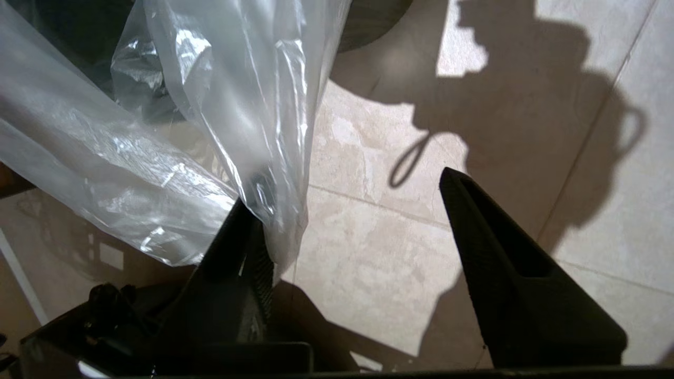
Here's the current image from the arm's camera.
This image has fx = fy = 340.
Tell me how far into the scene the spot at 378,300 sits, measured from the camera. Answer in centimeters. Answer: Approximately 51.7 centimeters.
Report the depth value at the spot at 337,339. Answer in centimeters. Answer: 57.9 centimeters or so.
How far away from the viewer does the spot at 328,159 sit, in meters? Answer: Somewhere near 0.455 meters.
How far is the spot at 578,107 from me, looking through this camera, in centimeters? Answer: Around 33.2 centimeters.
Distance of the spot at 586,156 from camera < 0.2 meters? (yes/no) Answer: No
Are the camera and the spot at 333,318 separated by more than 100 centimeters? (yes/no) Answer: No
